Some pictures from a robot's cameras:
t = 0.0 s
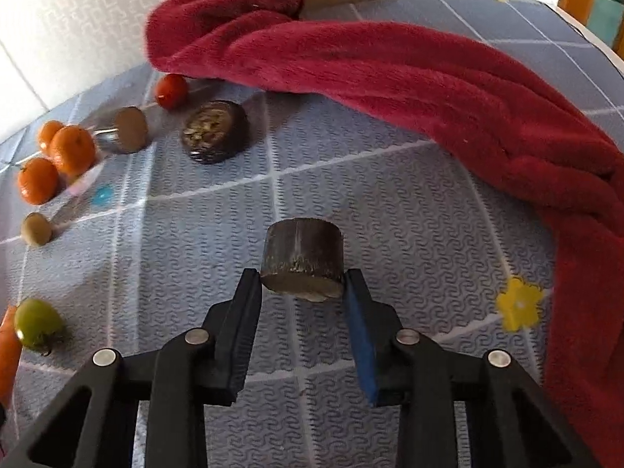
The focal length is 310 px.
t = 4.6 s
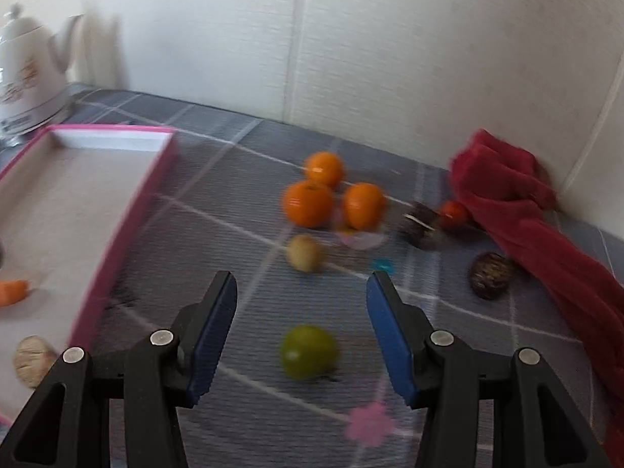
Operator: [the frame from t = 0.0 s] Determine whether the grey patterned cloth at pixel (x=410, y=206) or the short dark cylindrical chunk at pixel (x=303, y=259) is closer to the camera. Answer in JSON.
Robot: {"result": "short dark cylindrical chunk"}
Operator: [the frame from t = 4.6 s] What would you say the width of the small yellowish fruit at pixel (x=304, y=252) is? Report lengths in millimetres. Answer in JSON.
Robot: {"result_mm": 29}
